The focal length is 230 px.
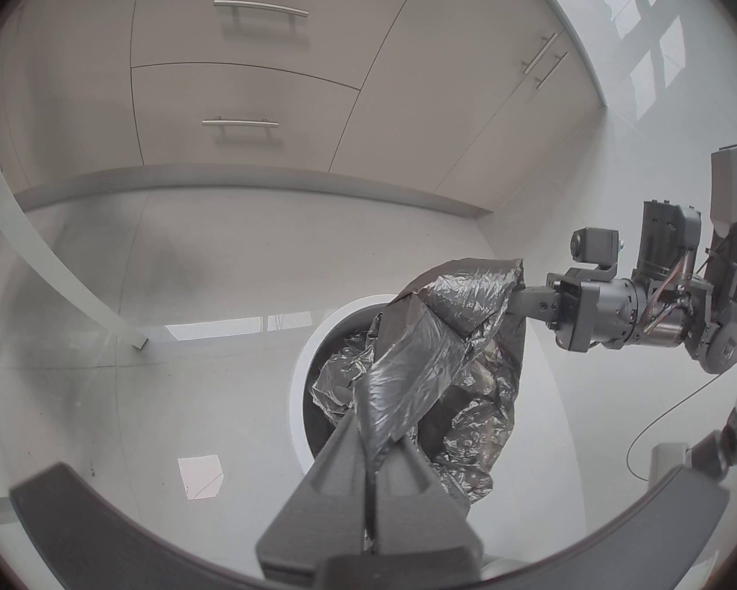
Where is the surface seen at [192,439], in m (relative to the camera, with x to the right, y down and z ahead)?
(-0.284, 0.235, 0.267)

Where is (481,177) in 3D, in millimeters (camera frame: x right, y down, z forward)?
(407, -419, 699)

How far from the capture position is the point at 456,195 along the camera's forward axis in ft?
2.491

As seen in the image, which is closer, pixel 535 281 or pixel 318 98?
pixel 318 98

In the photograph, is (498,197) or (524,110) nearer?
(524,110)

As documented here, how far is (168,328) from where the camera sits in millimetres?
328

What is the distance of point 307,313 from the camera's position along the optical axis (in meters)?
0.463

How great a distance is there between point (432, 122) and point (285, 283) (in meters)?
0.539

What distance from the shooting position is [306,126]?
0.411 metres

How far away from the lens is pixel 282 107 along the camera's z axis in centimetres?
35.6

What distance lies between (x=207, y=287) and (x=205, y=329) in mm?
90

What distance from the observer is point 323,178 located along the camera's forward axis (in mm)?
612

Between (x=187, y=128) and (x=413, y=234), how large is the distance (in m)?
0.695

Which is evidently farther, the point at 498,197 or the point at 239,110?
the point at 498,197

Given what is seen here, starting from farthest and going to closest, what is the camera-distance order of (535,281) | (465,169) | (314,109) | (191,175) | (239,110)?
(535,281) > (465,169) > (191,175) > (314,109) > (239,110)

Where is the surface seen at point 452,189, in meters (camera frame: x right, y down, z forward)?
(0.299, -0.374, 0.724)

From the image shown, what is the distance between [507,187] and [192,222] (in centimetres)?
107.5

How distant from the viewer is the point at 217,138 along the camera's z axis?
35.9 cm

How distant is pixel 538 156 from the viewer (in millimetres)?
637

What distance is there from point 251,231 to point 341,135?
0.313 m

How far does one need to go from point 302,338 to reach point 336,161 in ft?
1.433

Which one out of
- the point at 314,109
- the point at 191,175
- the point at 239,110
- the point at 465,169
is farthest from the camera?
the point at 465,169

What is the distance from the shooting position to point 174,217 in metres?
0.422
